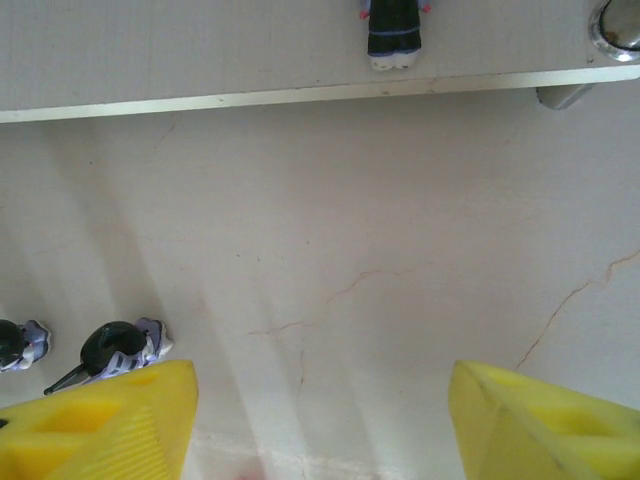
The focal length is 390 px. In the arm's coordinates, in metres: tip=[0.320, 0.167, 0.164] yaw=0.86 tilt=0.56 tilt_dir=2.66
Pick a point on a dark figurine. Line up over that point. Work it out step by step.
Dark figurine: pixel (394, 19)
Spot straight below the gripper: (355, 314)
Gap right in the picture ≈ 0.020 m
Gap up in the picture ≈ 0.129 m
Picture right, in the arm's axes = (cos(yaw), sin(yaw)) = (cos(0.86), sin(0.86)) = (0.652, 0.758)
Picture up, in the arm's axes = (-sin(yaw), cos(yaw)) = (-0.758, 0.652)
Move = gap right * picture right + gap up * picture up = 0.020 * (0.652, 0.758) + 0.129 * (-0.758, 0.652) = (-0.085, 0.099) m
Target = tip + move = (0.320, 0.167) + (-0.085, 0.099) = (0.235, 0.266) m
Distance to move = sqrt((-0.085)^2 + 0.099^2) = 0.130 m
Already lined up (within 0.02 m)? 0.130 >= 0.02, so no
